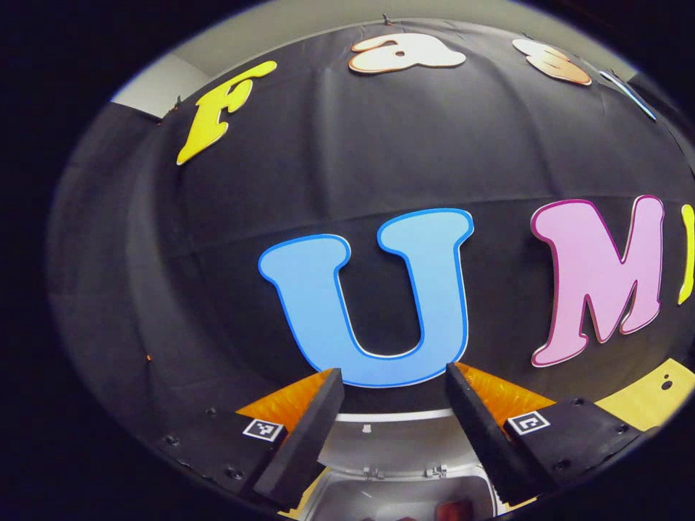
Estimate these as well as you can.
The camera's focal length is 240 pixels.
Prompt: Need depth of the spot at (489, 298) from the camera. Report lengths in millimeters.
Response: 296 millimeters

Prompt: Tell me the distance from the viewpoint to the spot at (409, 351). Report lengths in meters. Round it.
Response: 0.34 meters

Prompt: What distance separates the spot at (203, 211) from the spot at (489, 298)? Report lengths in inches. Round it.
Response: 23 inches

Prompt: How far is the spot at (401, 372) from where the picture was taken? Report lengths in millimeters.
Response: 340 millimeters

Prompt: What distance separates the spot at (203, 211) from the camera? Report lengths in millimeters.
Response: 436 millimeters

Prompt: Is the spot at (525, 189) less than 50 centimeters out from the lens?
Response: yes

